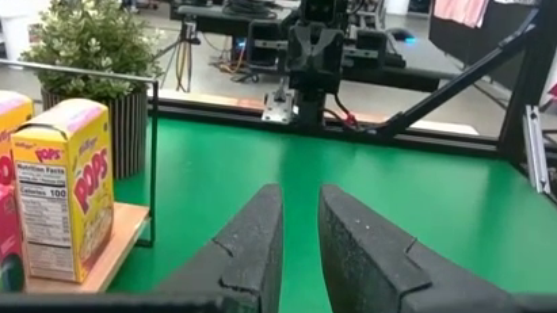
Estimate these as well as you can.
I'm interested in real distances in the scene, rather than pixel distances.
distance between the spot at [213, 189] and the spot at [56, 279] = 265 millimetres
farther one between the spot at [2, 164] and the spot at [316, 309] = The spot at [316, 309]
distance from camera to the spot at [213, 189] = 579 millimetres
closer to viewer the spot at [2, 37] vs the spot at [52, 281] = The spot at [52, 281]
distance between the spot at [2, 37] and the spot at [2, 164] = 3931 millimetres
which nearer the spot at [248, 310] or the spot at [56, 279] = The spot at [248, 310]
